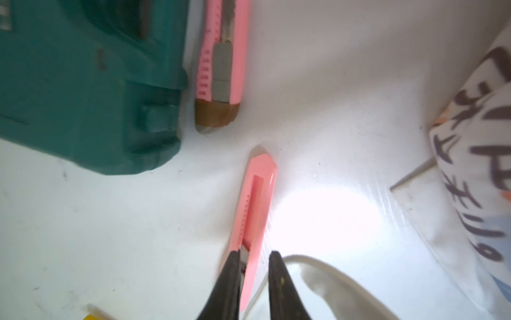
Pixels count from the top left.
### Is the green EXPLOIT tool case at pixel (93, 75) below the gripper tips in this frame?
No.

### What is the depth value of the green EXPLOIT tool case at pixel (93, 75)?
Close to 9 cm.

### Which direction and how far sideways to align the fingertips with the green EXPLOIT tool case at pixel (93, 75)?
8 cm to the left, more or less.

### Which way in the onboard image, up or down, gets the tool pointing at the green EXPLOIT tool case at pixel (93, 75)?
Should be up.

